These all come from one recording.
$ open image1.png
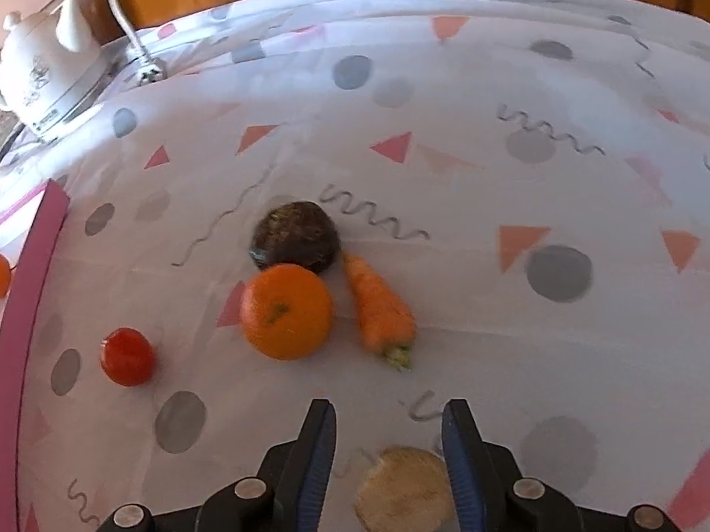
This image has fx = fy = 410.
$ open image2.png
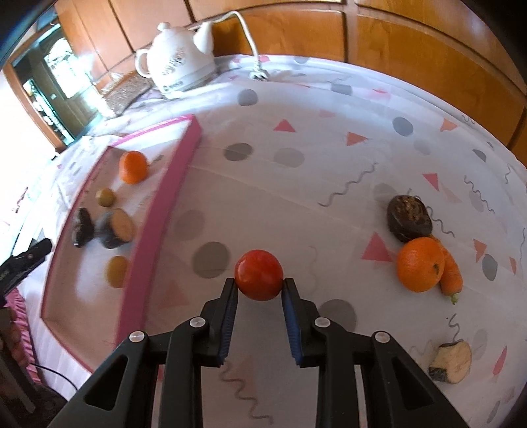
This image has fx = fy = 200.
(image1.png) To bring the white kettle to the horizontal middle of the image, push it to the right.
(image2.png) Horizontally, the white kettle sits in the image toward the left.
